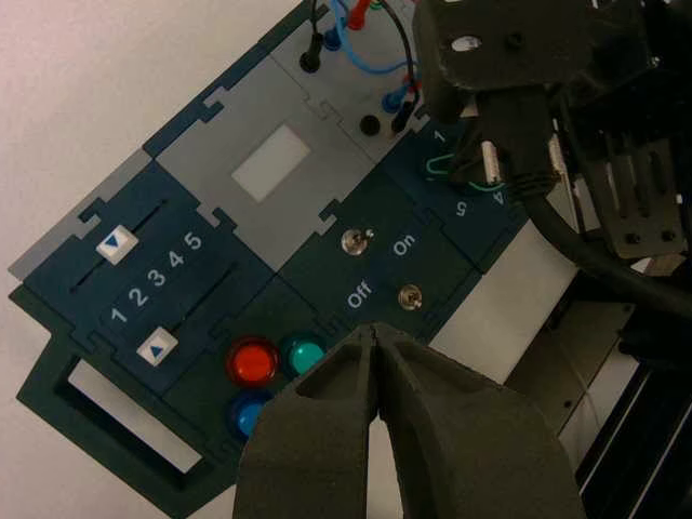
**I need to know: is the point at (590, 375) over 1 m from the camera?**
No

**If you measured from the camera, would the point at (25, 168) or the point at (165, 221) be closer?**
The point at (165, 221)

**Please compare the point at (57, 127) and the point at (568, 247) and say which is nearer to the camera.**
The point at (568, 247)

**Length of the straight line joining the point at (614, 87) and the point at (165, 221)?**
Approx. 0.236 m

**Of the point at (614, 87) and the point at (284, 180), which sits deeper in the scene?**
The point at (284, 180)

